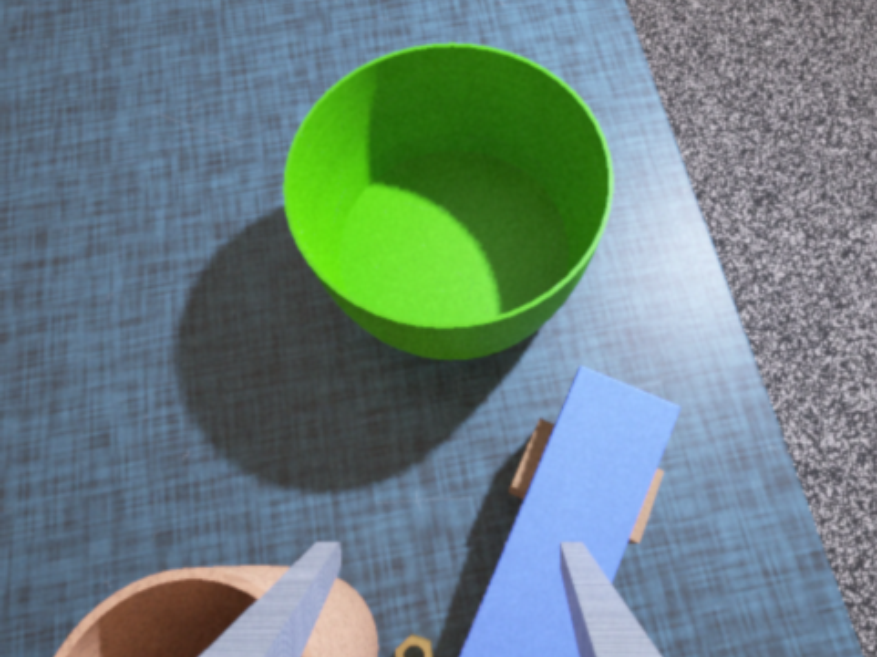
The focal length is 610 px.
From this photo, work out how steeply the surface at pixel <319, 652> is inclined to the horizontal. 89°.
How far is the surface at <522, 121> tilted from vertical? 6°.
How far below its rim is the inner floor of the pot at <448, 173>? 7.3 centimetres.
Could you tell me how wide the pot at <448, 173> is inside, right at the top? 14.8 centimetres.
